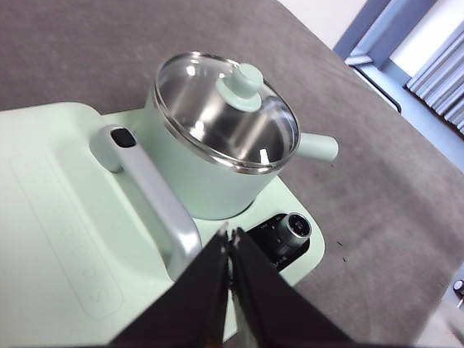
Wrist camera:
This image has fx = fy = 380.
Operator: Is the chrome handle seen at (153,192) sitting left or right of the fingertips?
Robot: From what I can see, left.
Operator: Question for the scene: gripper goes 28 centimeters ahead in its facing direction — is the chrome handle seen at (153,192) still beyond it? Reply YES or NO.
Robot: NO.
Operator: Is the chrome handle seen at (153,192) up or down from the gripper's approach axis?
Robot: It's down in the gripper's frame.
